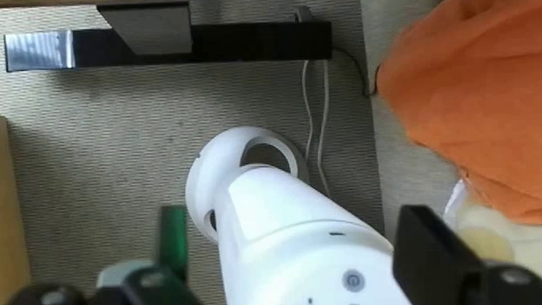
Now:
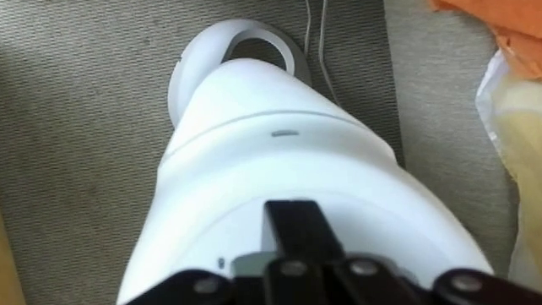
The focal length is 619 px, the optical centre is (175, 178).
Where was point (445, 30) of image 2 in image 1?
[422, 157]
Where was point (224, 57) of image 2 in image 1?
[241, 159]
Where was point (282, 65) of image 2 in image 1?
[287, 168]
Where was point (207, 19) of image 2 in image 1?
[224, 124]
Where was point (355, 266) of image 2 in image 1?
on the gripper
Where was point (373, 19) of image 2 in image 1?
[364, 135]
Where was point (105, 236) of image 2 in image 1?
out of view
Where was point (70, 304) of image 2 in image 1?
out of view
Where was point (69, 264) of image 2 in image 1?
out of view
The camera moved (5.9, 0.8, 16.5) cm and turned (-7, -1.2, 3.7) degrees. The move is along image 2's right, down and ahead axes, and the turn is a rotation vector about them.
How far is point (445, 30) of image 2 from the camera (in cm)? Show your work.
Match in image 1: (422, 157)
Lens distortion: small
With the camera's turn undone = (422, 157) rotated by (7, 1.2, -3.7) degrees = (436, 63)
Parallax in y = 63 - 30 = 33 px
Pixels from centre = 63 - 178 = -115 px
Depth = (focal length * move down - pixels from centre * move ahead) / parallax = (619 * 0.8 - (-115) * 16.5) / 33 = (495.2 - (-1897.5)) / 33 = 2392.7 / 33 = 72.5 cm
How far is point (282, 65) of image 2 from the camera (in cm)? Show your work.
Match in image 1: (287, 168)
Lens distortion: small
With the camera's turn undone = (287, 168) rotated by (7, 1.2, -3.7) degrees = (298, 84)
Parallax in y = 84 - 65 = 19 px
Pixels from centre = 84 - 178 = -94 px
Depth = (focal length * move down - pixels from centre * move ahead) / parallax = (619 * 0.8 - (-94) * 16.5) / 19 = (495.2 - (-1551)) / 19 = 2046.2 / 19 = 107.7 cm
